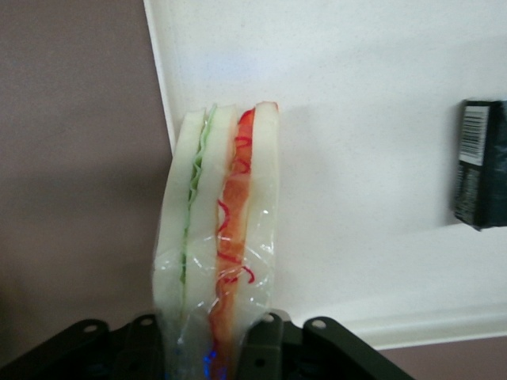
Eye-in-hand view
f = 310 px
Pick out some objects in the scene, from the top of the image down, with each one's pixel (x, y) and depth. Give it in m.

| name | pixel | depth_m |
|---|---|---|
| white tray | [368, 94] | 0.178 |
| small black box | [481, 190] | 0.173 |

